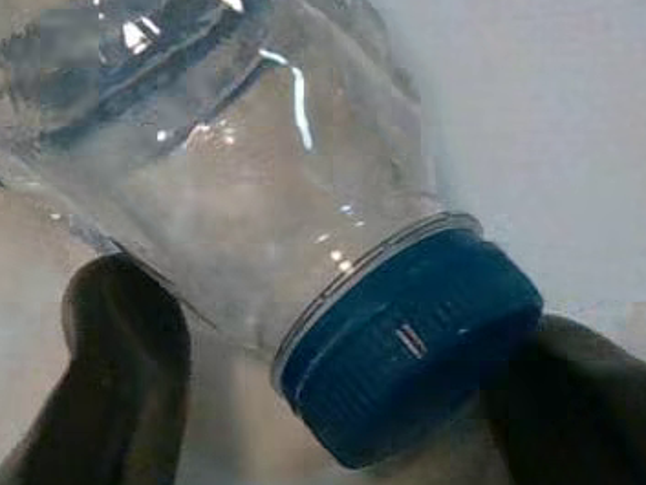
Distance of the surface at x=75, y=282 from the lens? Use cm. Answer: 9.6
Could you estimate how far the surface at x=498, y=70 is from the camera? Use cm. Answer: 12.9
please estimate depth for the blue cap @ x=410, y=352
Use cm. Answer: 7.9
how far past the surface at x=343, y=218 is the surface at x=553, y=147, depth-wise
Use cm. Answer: 3.3
